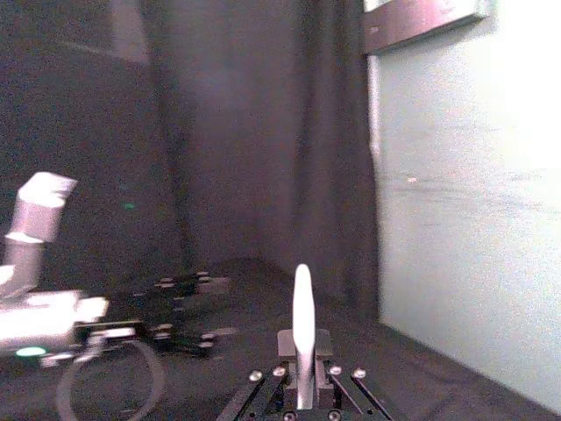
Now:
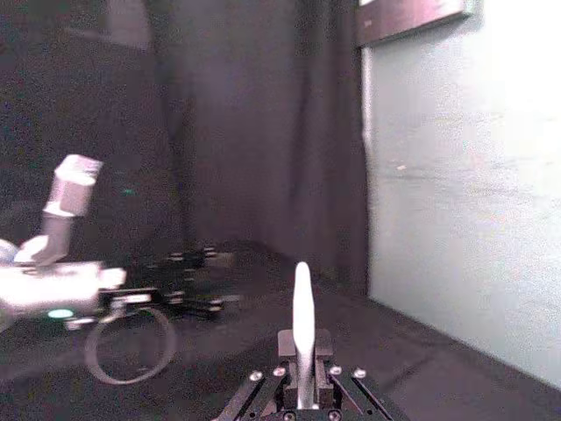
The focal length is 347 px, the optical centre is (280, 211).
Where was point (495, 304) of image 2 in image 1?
[519, 328]
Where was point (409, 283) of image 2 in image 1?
[422, 303]
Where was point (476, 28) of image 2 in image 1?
[490, 31]
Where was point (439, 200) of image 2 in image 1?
[454, 214]
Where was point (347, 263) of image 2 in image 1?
[355, 281]
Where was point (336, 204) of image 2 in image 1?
[342, 219]
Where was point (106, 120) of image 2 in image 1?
[100, 132]
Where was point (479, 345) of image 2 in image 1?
[502, 373]
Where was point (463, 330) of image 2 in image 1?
[483, 355]
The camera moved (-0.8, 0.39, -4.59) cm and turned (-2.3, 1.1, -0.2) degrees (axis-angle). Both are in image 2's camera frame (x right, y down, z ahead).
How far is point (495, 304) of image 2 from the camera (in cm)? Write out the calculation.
Same point in image 1: (519, 328)
Lens distortion: small
With the camera's turn undone = (519, 328) rotated by (2.3, -1.1, 0.2) degrees = (506, 312)
Shift in x = 506 − 495 = 11 px
Pixels from centre = 506 − 280 = 226 px
Depth = (focal length × move right − pixels from centre × move ahead) ÷ shift = (347 × (-0.8) − 226 × (-4.59)) ÷ 11 = (-277.6 − (-1037.34)) ÷ 11 = 759.74 ÷ 11 = 69.1 cm
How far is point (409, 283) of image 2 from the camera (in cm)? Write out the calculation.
Same point in image 1: (422, 303)
Lens distortion: small
With the camera's turn undone = (422, 303) rotated by (2.3, -1.1, 0.2) degrees = (413, 288)
Shift in y = 288 − 283 = 5 px, too small to triangulate
Depth ≈ 86.2 cm
